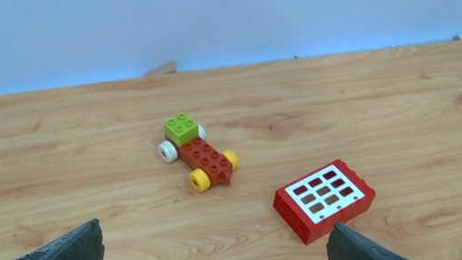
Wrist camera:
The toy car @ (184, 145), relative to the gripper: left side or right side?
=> Left.
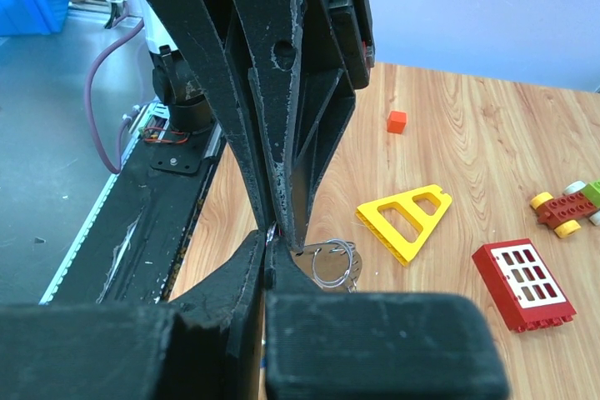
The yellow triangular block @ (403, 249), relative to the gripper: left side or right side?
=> Right.
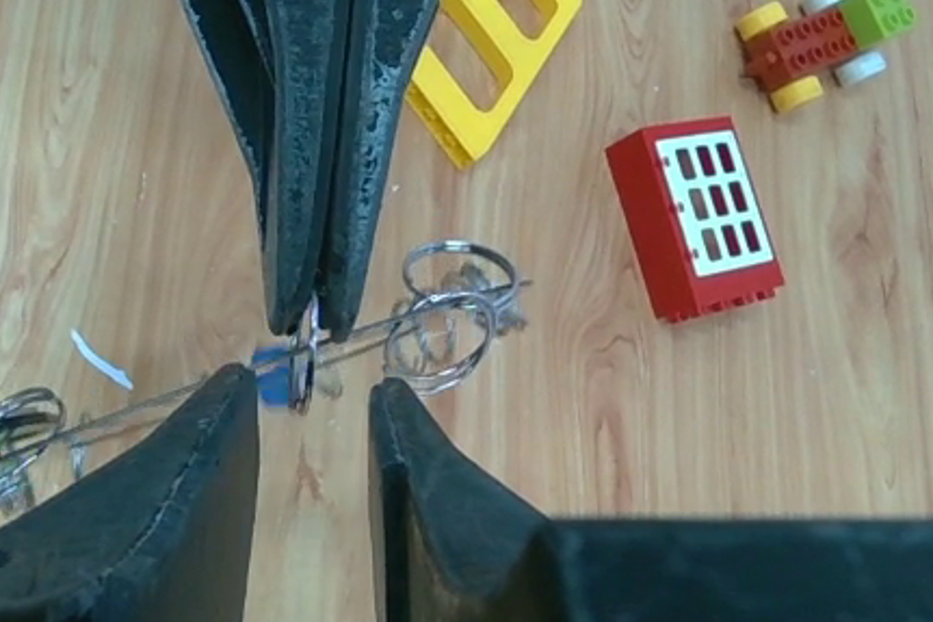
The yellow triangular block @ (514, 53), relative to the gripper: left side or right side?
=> Right.
